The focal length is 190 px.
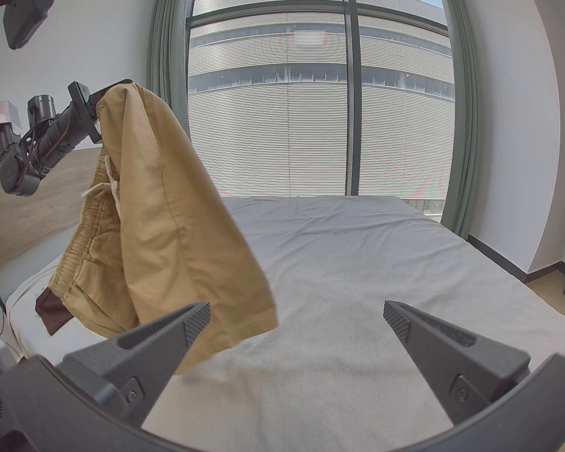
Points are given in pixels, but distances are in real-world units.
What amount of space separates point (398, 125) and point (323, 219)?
3.466ft

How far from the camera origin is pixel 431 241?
672 mm

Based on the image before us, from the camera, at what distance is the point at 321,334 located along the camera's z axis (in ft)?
1.195

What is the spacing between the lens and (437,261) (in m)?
0.538

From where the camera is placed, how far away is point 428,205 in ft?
4.579

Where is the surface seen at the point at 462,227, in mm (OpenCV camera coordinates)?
(1549, 51, 1211)

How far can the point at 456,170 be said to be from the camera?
3.679 ft

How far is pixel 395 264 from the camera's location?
55.8 centimetres

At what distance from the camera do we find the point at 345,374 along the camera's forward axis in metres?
0.277

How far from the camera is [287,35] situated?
3.522ft

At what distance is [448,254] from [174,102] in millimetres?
1935

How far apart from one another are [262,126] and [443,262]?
4.773ft

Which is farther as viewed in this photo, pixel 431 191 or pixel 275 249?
pixel 431 191

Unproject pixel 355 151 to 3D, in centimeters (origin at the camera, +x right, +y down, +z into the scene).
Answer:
(55.4, -56.3, 129.3)

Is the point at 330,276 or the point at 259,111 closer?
the point at 330,276

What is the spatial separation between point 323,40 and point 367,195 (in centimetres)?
135.0

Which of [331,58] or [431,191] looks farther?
[431,191]

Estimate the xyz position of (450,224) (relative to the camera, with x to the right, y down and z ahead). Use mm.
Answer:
(1444, 21, 1258)

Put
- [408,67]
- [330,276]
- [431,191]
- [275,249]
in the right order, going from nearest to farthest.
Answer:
[330,276] < [275,249] < [408,67] < [431,191]

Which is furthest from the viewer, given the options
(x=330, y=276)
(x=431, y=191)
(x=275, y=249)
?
(x=431, y=191)

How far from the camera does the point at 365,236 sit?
2.504 ft

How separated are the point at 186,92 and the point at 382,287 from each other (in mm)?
1760

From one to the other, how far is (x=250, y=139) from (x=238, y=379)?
4.912 ft
